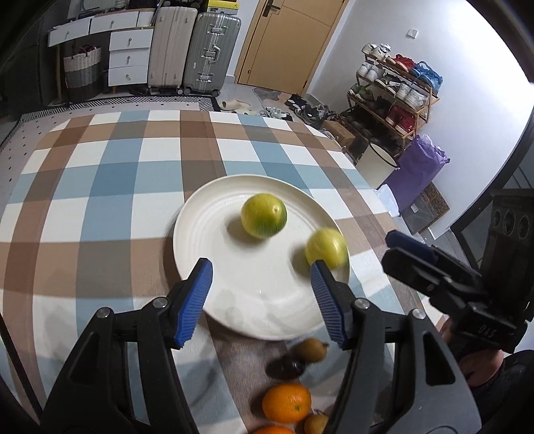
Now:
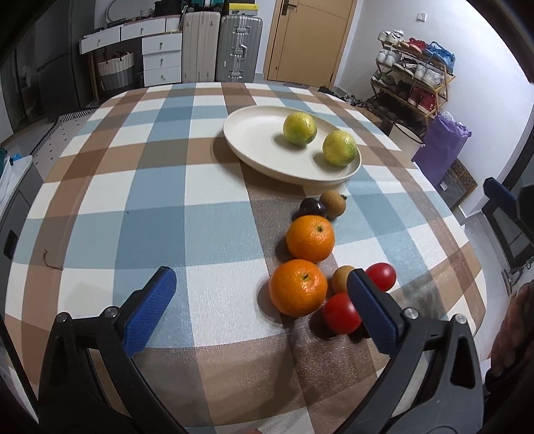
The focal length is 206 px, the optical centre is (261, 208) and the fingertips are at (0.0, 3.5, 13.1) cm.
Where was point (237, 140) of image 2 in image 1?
[192, 247]
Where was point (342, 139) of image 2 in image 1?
[334, 245]
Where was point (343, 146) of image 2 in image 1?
[332, 258]
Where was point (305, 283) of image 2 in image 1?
out of view
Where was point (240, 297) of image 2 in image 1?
out of view
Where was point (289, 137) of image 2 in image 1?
[251, 229]
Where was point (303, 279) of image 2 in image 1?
out of view
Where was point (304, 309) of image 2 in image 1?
out of view
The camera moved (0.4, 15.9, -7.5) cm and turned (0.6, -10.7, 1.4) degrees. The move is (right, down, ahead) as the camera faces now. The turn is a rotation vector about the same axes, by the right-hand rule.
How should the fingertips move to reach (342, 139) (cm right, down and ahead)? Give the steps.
Same point in image 1: (334, 245)
Lens distortion: too large to triangulate
Estimated depth ≈ 28.9 cm
Right of the camera ≈ 12.7 cm
Down from the camera ≈ -10.9 cm
From the fingertips = (right, down, depth) - fingertips = (12.7, -10.9, 28.9) - (0.0, 3.5, 13.1) = (12.7, -14.4, 15.8) cm
If I closed now, would that point be between the fingertips? no
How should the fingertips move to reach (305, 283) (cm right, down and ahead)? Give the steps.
Same point in image 1: out of view, so can't triangulate
Estimated depth ≈ 14.9 cm
Right of the camera ≈ 3.4 cm
Down from the camera ≈ 5.8 cm
From the fingertips = (right, down, depth) - fingertips = (3.4, 5.8, 14.9) - (0.0, 3.5, 13.1) = (3.4, 2.3, 1.8) cm
If I closed now, would that point be between the fingertips? no
